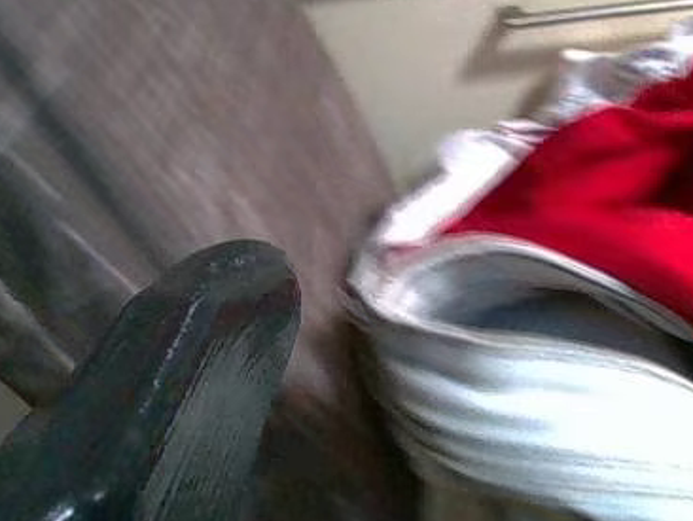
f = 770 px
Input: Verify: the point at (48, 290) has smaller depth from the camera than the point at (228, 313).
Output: No.
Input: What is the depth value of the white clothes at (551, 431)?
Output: Approximately 21.7cm.
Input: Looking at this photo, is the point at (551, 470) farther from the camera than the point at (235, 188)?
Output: No.
